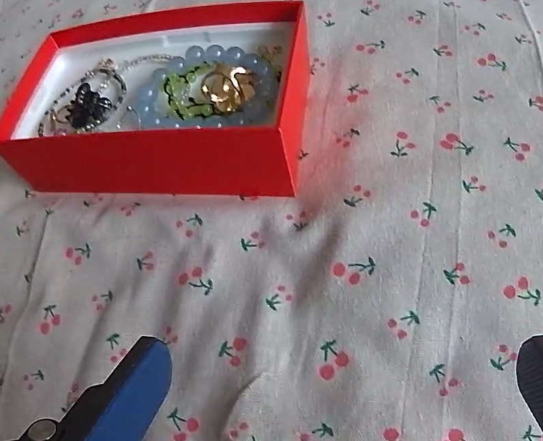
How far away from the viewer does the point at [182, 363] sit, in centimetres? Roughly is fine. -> 19
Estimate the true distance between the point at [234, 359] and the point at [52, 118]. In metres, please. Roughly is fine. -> 0.17
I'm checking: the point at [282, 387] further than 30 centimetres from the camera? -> Nope.
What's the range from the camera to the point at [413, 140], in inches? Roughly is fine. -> 8
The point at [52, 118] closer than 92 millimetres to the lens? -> Nope.
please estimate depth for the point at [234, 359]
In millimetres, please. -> 181
